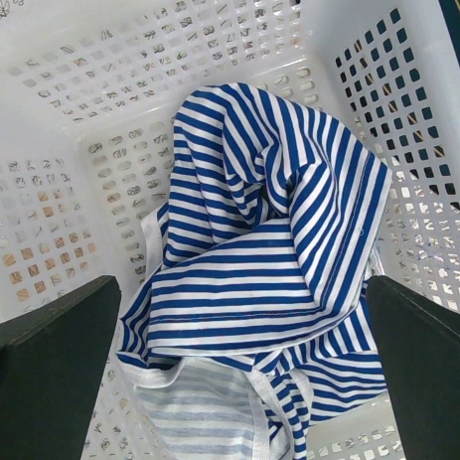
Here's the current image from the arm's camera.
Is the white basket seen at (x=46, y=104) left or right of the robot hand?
left

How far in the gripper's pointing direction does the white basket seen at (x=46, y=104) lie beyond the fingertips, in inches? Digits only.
5.8

